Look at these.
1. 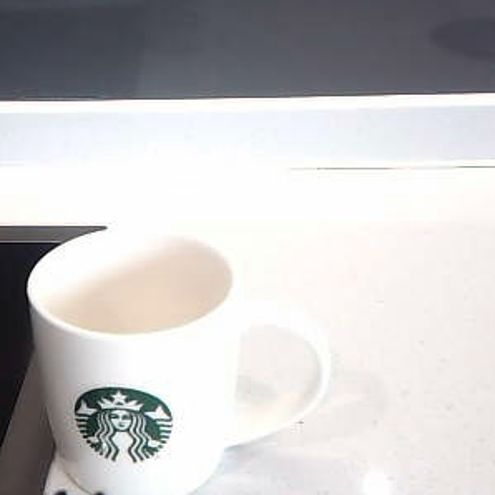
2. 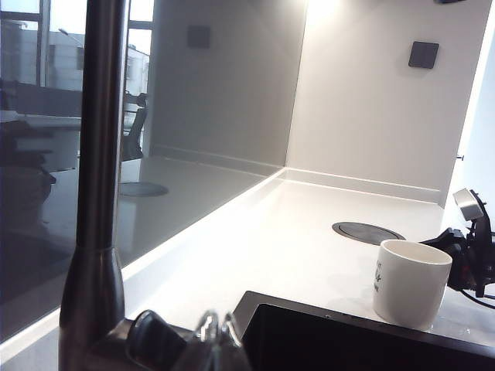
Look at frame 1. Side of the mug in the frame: left.
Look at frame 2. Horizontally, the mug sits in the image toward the right.
